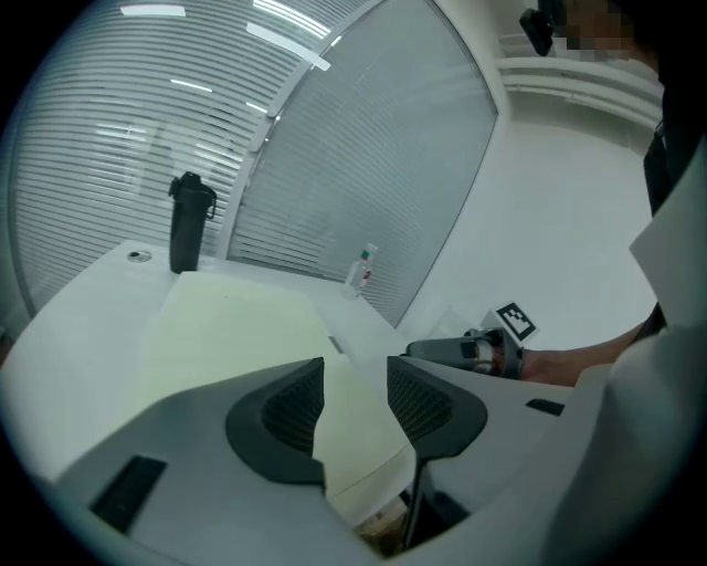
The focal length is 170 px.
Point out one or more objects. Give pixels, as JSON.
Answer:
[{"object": "board", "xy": [239, 326]}]

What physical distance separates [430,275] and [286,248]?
94.8 centimetres

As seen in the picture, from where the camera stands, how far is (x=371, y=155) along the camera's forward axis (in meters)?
0.532

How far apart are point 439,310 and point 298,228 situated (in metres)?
0.967

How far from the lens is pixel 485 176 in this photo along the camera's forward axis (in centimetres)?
89.2

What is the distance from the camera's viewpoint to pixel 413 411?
68mm

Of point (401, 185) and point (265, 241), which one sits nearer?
point (265, 241)

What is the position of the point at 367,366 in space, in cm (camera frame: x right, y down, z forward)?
(2.7, 18.9, 32.9)

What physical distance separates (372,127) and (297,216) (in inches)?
16.59

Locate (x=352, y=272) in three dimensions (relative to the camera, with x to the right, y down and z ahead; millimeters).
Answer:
(-6, -17, 572)

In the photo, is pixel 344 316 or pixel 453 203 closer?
pixel 344 316

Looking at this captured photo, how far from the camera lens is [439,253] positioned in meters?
1.070

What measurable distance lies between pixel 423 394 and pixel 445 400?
0.049ft

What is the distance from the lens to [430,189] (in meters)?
0.755

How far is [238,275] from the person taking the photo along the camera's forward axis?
1.283 feet

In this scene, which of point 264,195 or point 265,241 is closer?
point 264,195

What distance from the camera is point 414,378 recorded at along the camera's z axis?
0.071 meters

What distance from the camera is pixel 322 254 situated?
62.5 cm
